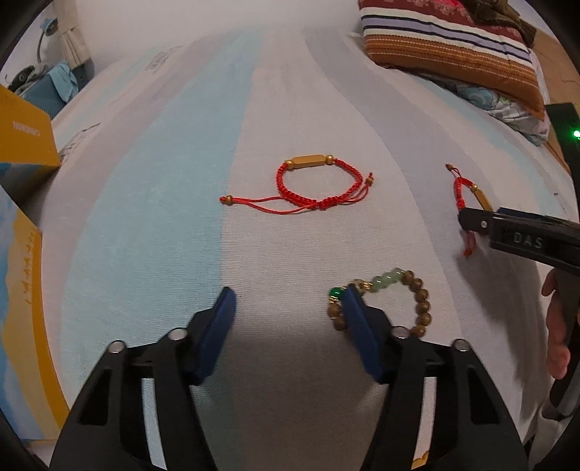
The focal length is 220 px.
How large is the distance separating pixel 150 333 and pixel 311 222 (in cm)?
12.5

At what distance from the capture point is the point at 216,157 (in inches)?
7.28

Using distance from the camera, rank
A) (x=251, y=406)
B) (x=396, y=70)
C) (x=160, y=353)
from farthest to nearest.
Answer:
(x=396, y=70) → (x=251, y=406) → (x=160, y=353)

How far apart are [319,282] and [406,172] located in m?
0.14

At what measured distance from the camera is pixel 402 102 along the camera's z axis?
300 millimetres

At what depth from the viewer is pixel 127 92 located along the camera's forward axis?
0.39 m

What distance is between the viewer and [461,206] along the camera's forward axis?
157 mm

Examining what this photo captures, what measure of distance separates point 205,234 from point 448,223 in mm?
189

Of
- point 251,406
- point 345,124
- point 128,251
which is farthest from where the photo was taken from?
point 345,124

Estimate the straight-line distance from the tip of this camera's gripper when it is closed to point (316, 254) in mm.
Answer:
30

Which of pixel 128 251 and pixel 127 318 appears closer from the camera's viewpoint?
pixel 127 318

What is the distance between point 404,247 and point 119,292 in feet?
0.65

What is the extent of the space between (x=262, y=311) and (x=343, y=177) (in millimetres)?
117

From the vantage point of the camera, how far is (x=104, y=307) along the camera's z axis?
0.356ft

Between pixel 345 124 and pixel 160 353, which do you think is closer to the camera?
pixel 160 353

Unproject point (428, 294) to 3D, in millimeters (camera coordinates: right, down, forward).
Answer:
(88, 36, 117)

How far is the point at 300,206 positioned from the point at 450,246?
12.1 centimetres

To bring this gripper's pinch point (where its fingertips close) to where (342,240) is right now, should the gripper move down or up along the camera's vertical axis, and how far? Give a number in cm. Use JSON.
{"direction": "up", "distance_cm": 3.4}

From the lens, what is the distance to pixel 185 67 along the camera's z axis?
43.0 cm

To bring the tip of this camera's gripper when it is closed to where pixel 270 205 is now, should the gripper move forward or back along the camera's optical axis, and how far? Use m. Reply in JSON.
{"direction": "forward", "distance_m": 0.021}

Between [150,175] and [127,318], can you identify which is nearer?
[127,318]

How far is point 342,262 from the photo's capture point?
0.13 m

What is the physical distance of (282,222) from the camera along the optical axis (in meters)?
0.14

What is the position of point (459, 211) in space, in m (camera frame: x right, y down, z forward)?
(0.152, -0.023, 0.154)

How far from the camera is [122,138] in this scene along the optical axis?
9.06 inches

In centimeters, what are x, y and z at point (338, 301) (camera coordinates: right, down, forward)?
(2.7, 3.5, 11.6)

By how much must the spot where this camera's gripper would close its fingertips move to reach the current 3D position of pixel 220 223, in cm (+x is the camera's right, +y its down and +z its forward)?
(-4.5, -4.4, 1.3)
